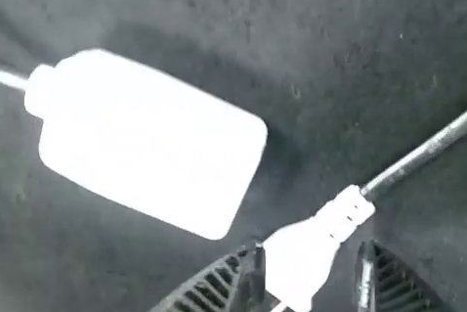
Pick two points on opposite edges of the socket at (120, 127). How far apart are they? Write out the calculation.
True size ≈ 3.4 cm
Edges: (91, 191), (148, 66)
Size in the image = √((148 - 91)² + (191 - 66)²) = 137 px
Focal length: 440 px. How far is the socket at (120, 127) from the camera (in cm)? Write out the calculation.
Distance = focal length × true size / size in the image = 440 × 3.4 / 137 = 10.9 cm
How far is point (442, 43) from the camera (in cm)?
10.9
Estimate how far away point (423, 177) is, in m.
0.125
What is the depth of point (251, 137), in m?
0.107
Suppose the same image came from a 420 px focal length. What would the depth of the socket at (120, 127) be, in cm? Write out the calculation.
Distance = focal length × true size / size in the image = 420 × 3.4 / 137 = 10.4 cm
